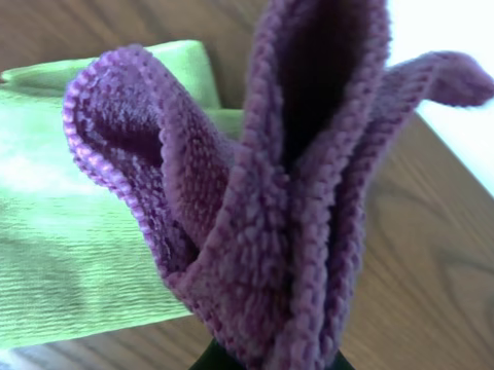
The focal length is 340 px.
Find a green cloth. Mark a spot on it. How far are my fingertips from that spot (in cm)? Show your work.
Where the fingertips would meet: at (266, 303), depth: about 9.5 cm
Green cloth: at (48, 279), depth: about 18.6 cm
Ahead = object depth - fingertip depth = 18.6 - 9.5 = 9.1 cm
Right of the fingertips: about -12.3 cm
Down from the fingertips: about 1.9 cm
Total distance = sqrt(ahead^2 + right^2 + down^2) = sqrt(9.1^2 + (-12.3)^2 + 1.9^2) = 15.4 cm
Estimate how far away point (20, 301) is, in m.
0.179
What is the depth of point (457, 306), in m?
0.341
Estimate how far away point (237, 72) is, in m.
0.256
